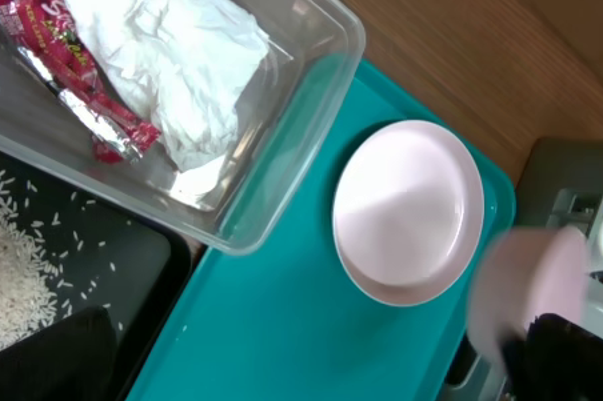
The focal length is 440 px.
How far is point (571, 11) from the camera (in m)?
0.505
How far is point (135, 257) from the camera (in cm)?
34.2
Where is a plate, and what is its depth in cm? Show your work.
Location: (408, 200)
Edges: (408, 121), (408, 305)
Span in pixels = 305 − 121 = 184 px
Actual span ≈ 18.7 cm
Distance from the camera = focal length × actual span ÷ span in pixels = 440 × 18.7 ÷ 184 = 44.7 cm
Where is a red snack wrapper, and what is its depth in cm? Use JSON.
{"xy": [30, 11], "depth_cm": 27.2}
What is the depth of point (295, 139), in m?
0.323
